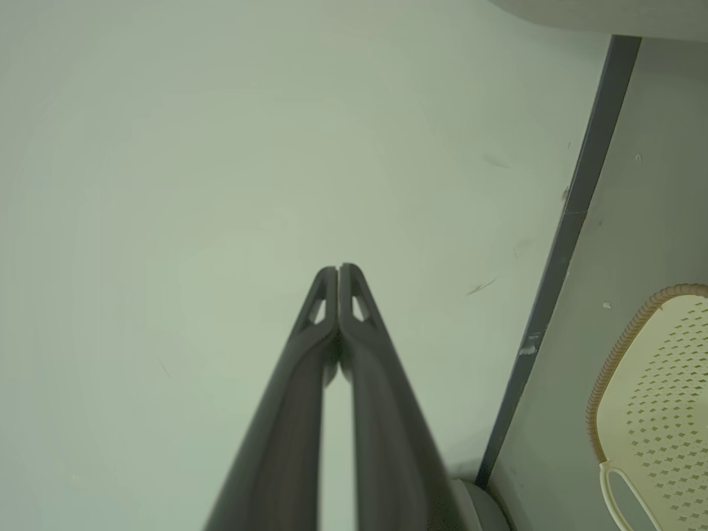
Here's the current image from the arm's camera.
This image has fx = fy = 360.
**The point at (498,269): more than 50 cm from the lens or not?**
Yes

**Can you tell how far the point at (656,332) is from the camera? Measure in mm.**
397 mm

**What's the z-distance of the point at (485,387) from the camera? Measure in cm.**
94.0 cm

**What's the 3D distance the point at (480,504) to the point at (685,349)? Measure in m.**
0.850 m

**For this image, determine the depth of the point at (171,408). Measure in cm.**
77.2 cm

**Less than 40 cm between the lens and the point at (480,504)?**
No

